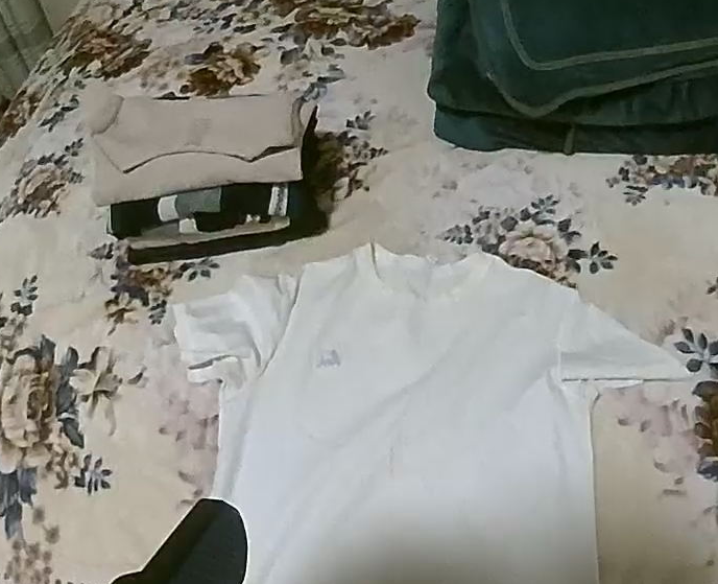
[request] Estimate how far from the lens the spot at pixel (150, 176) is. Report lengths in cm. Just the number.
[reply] 85.4
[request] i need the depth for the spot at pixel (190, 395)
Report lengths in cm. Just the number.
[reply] 84.2
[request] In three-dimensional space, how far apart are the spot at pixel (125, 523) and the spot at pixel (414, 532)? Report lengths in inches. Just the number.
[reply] 14.8
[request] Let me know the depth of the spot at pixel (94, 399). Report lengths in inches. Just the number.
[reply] 34.1
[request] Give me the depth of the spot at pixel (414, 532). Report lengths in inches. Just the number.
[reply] 27.3
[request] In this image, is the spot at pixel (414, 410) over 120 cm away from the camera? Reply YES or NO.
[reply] NO
